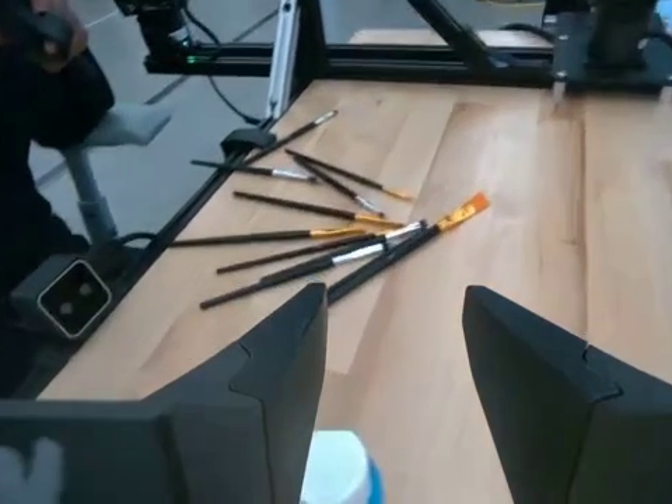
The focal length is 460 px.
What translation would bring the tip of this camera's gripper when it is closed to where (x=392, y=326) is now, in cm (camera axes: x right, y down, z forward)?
(2.3, 3.2, 20.1)

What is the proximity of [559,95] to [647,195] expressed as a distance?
0.18 metres

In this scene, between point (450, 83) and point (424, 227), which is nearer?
point (424, 227)

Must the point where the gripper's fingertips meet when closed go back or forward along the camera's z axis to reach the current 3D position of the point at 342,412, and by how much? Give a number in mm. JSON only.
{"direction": "forward", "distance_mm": 162}

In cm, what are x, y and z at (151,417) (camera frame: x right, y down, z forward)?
(-1.3, 1.2, 3.4)

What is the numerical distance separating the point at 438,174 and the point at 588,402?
1.265 feet

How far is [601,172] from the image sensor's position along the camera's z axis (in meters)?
0.39

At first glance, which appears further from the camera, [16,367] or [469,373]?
[16,367]

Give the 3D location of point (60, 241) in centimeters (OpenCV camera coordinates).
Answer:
(-44.7, -1.7, 75.7)

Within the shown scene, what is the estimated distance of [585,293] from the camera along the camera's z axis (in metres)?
0.30

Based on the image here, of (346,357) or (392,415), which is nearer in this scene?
(392,415)

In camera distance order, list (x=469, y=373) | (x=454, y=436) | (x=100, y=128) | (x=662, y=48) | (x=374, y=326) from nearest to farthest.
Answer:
(x=454, y=436) → (x=469, y=373) → (x=374, y=326) → (x=662, y=48) → (x=100, y=128)

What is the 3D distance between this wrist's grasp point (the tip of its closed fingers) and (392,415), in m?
0.17

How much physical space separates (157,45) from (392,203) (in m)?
0.49

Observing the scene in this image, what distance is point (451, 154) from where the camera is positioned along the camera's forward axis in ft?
1.46

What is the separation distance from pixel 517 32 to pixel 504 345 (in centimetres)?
69.5

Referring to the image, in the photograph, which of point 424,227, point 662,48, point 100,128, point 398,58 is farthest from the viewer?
point 100,128

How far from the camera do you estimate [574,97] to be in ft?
1.63

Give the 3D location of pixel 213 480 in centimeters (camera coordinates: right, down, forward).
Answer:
(-1.2, 2.2, 4.5)

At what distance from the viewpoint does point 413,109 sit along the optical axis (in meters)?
0.52

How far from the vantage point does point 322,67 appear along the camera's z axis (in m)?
0.61

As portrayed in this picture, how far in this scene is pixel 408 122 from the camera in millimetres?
502

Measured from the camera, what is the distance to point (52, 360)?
0.33m

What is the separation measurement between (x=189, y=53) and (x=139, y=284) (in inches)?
17.92

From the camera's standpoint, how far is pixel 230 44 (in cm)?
69.7

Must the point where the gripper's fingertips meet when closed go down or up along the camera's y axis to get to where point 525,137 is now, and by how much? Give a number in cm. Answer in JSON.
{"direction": "up", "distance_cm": 13.5}

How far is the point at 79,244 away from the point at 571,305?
78.2 cm
